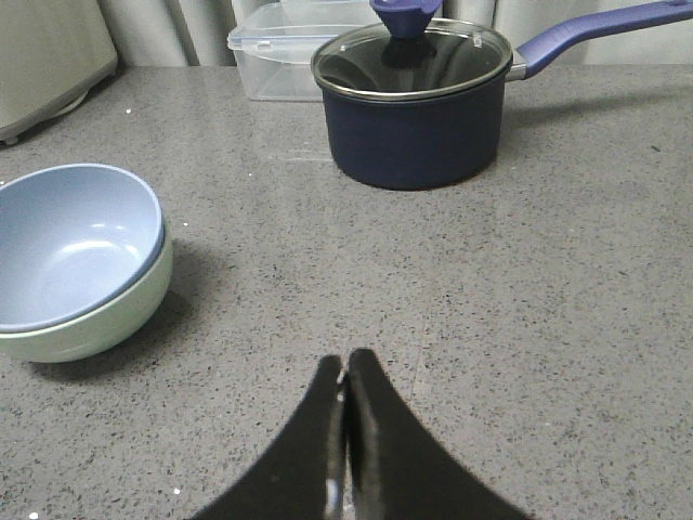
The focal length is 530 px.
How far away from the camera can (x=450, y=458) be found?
0.242 ft

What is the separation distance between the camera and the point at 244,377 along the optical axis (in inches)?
12.80

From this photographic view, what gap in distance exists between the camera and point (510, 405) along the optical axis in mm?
292

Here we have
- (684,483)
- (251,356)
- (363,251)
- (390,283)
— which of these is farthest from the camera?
(363,251)

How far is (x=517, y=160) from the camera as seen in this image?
479mm

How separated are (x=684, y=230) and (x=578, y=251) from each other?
0.262ft

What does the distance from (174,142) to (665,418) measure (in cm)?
50.1

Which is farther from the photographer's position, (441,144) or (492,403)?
(441,144)

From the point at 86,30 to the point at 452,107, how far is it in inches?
20.24

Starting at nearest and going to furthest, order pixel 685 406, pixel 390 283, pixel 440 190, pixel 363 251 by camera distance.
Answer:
pixel 685 406 → pixel 390 283 → pixel 363 251 → pixel 440 190

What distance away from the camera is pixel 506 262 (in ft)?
1.242

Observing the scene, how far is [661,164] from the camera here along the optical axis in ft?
1.485

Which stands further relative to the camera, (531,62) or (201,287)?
(531,62)

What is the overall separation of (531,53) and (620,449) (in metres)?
0.340

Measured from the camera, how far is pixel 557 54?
0.465 metres

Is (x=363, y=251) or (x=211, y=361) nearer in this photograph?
(x=211, y=361)

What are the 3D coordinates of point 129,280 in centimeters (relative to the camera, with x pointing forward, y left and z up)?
(31.4, 12.5, -1.9)

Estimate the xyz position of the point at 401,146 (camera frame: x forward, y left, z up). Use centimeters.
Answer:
(42.9, -4.7, 8.1)

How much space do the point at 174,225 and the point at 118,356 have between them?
14.0cm

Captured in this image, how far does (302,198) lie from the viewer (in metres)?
0.468

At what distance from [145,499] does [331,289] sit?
169mm

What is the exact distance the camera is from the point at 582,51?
620 millimetres

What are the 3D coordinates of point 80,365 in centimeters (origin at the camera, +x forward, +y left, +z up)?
(34.7, 16.9, -7.6)
